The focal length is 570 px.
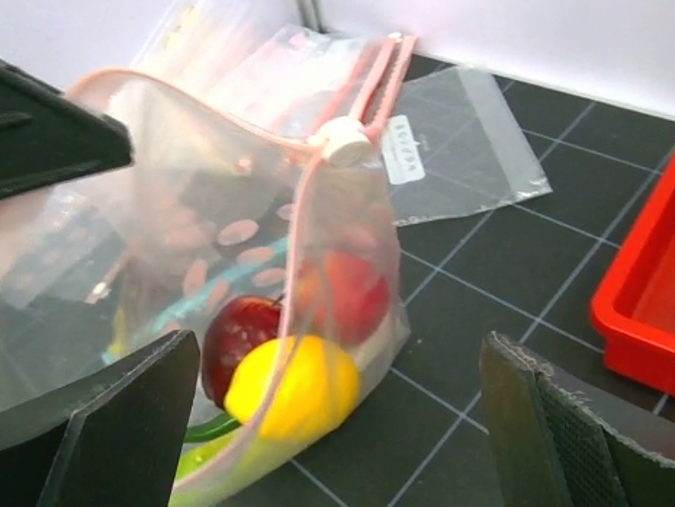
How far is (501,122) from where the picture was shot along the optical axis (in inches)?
25.53

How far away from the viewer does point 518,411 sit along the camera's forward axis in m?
0.12

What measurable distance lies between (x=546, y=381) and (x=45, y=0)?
721 millimetres

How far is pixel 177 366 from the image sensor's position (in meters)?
0.13

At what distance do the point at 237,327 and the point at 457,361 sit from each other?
195mm

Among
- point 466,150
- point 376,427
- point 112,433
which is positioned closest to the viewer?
point 112,433

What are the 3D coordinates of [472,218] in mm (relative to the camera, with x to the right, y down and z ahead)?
(133, -34, 561)

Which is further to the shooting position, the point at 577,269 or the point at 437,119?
the point at 437,119

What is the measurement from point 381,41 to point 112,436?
80.0 cm

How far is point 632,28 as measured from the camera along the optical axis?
23.16 inches

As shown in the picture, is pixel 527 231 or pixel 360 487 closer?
pixel 360 487

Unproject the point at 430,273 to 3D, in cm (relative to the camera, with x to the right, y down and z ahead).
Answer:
(8.6, 1.9, 52.6)

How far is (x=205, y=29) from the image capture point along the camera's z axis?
0.79 metres

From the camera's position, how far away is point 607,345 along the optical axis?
1.307 feet

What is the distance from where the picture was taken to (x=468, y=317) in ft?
1.59

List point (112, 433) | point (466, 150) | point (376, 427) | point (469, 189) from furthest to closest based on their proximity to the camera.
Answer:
point (466, 150)
point (469, 189)
point (376, 427)
point (112, 433)

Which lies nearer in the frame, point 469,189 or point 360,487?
point 360,487

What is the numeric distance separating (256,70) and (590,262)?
0.52 m

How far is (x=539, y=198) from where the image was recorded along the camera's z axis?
1.841ft

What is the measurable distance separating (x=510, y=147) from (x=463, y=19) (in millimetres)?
216

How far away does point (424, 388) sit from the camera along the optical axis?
0.45m

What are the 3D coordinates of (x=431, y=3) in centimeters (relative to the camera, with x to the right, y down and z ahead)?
(12.3, -32.4, 75.0)

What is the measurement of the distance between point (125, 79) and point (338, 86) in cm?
57.1
